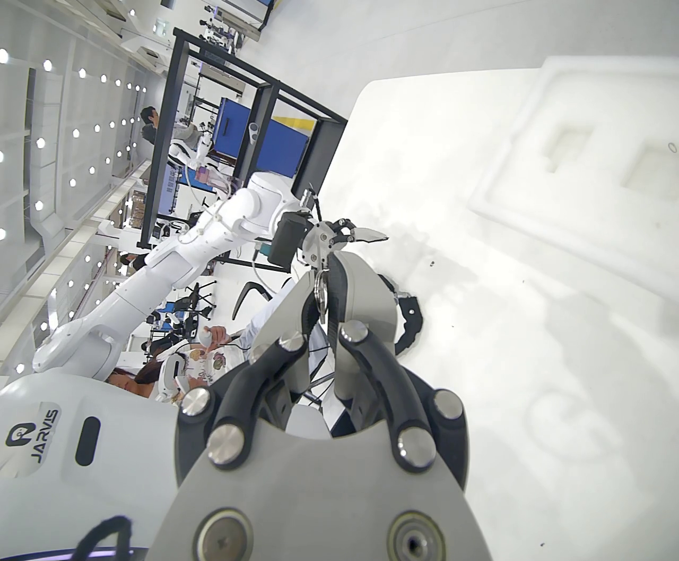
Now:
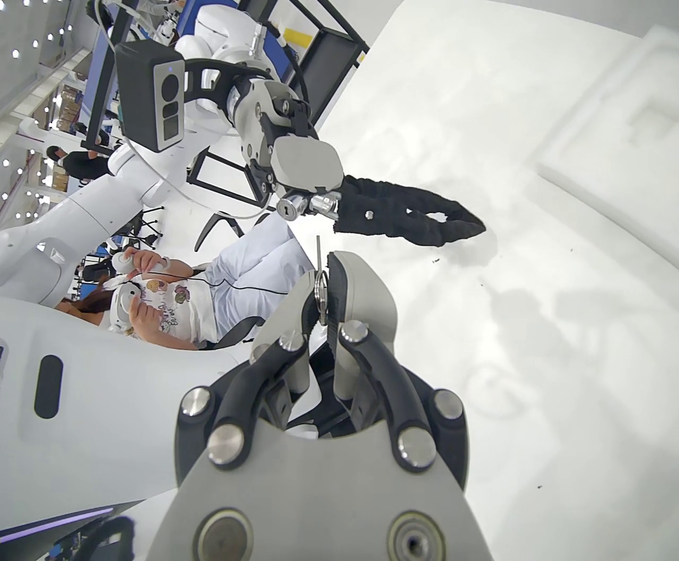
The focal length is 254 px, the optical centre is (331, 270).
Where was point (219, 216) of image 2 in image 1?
[249, 286]
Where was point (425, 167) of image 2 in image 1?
[393, 223]
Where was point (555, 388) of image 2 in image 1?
[536, 428]
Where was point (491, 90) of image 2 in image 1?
[433, 149]
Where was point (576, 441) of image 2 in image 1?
[569, 487]
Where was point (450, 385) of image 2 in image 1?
hidden
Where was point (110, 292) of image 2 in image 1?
[160, 363]
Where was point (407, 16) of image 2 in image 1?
[366, 102]
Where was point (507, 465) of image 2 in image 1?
[506, 518]
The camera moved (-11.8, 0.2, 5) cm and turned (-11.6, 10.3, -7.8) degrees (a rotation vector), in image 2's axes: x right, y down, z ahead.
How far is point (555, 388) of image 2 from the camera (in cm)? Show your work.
Match in image 1: (536, 428)
Lens distortion: too large to triangulate
Depth by eye ~ 29.2 cm
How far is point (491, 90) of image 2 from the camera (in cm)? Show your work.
Match in image 1: (433, 149)
Lens distortion: too large to triangulate
Depth by eye ~ 38.9 cm
